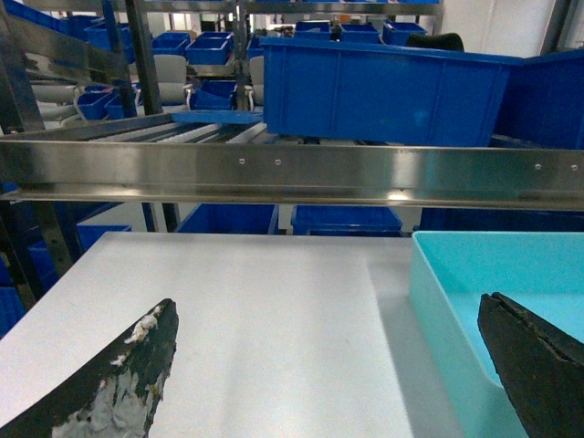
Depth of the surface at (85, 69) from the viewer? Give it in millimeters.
1077 millimeters

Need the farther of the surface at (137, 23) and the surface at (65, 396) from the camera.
The surface at (137, 23)

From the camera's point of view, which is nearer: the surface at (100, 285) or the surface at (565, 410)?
The surface at (565, 410)

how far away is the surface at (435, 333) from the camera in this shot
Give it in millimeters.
421 millimeters

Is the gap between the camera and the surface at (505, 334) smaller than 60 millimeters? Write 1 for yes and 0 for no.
0

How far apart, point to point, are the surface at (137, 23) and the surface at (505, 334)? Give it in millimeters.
1301 millimeters

